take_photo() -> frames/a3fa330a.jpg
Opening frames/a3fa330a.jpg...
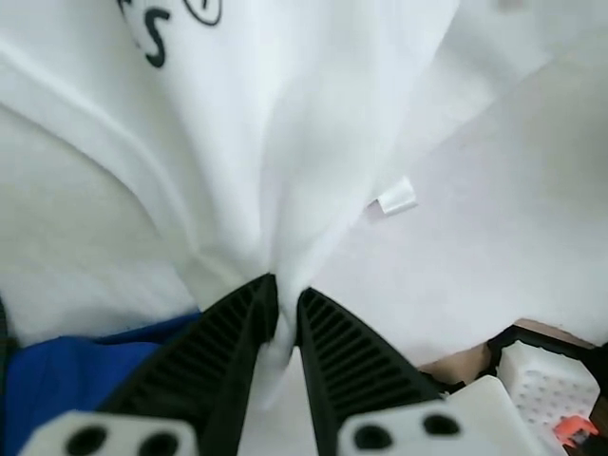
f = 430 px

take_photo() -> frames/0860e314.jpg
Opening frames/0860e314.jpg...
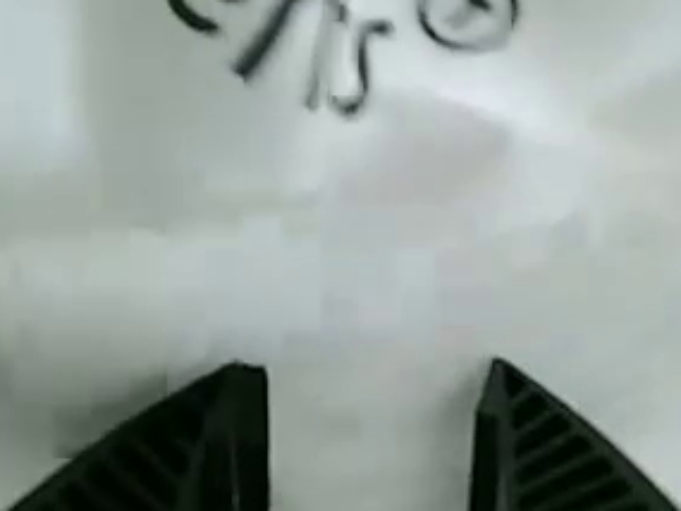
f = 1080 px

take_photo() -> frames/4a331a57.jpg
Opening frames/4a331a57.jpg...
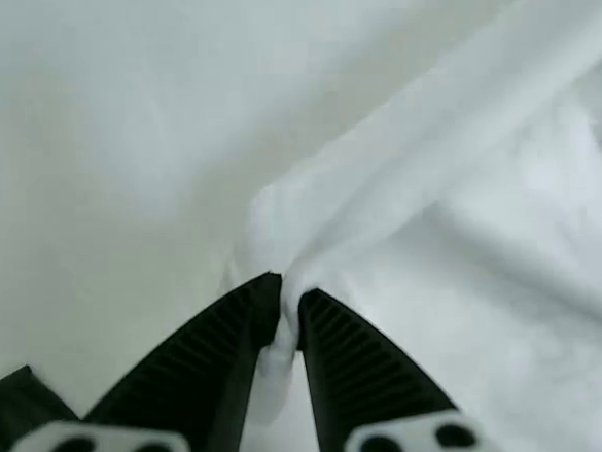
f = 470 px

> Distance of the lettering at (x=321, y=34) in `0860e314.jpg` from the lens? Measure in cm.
12.3cm
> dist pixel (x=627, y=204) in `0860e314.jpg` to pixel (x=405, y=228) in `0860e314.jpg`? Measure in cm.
2.9cm
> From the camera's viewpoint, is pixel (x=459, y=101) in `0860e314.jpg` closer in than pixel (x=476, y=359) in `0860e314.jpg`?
Yes
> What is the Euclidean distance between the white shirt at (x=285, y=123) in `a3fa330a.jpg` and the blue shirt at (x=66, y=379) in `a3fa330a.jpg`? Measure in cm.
12.9cm
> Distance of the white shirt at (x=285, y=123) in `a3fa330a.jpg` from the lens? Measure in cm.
13.5cm
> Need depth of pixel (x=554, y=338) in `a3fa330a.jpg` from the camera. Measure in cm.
22.3cm
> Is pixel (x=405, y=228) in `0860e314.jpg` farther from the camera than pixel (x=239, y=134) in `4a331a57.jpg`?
No
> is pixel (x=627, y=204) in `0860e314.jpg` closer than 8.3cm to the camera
No
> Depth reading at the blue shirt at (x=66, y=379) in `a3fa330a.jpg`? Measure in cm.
16.8cm
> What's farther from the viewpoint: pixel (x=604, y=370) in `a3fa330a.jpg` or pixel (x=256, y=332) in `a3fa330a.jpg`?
Pixel (x=604, y=370) in `a3fa330a.jpg`
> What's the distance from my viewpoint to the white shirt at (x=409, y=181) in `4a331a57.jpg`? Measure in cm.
16.7cm
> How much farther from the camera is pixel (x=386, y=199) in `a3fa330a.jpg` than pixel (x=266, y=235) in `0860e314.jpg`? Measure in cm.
3.0cm
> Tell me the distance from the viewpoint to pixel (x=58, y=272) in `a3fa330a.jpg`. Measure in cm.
16.8cm
